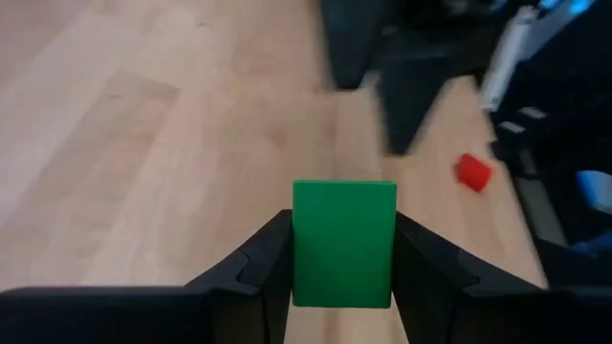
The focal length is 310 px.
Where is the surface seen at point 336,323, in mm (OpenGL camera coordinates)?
(18, -95, -199)

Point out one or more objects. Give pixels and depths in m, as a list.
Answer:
- green block [343, 243]: 0.090 m

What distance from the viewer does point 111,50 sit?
0.245 metres

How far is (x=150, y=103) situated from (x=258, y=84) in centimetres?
9.7

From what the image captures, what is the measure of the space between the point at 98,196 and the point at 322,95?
21.6 cm

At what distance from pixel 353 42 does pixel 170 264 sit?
0.518 feet

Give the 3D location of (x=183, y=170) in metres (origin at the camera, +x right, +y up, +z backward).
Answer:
(-0.087, 0.003, -0.215)

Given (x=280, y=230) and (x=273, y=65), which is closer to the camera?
(x=280, y=230)

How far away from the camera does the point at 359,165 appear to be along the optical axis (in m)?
0.284

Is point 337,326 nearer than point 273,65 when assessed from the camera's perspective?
Yes

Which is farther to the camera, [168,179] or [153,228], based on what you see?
[168,179]

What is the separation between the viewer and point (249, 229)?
210 millimetres

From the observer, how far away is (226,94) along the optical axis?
26.8 centimetres

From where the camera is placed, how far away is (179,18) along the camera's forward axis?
0.296 m

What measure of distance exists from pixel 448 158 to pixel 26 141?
1.197 ft

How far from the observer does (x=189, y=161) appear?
8.69 inches

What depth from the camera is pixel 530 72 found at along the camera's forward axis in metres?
0.551

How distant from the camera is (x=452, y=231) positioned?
286mm
